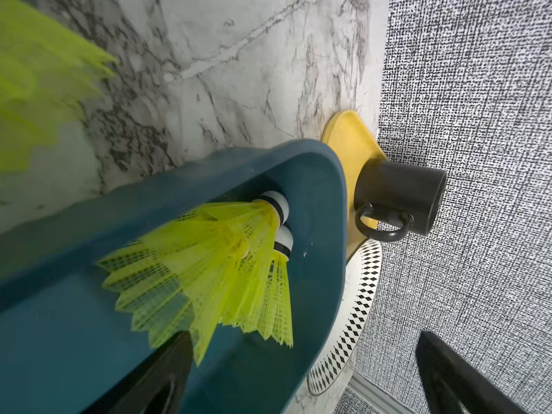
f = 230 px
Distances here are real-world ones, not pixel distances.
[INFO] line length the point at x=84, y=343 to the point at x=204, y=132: 111 millimeters
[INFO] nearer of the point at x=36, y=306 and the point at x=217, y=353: the point at x=36, y=306
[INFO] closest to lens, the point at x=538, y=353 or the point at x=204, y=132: the point at x=204, y=132
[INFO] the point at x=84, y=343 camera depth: 115 millimeters
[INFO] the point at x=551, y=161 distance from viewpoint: 253 millimeters
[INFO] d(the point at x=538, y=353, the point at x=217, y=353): 499 millimeters
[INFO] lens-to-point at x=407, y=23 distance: 293 millimeters
